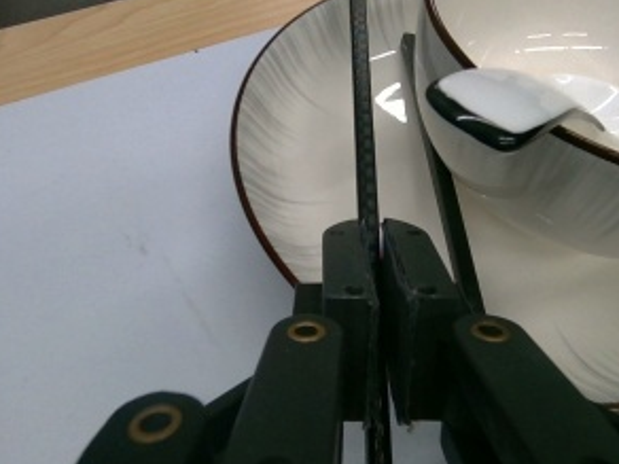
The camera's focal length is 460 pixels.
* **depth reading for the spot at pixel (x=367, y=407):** 8cm
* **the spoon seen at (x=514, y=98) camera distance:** 7cm
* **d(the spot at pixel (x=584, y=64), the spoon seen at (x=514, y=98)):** 11cm
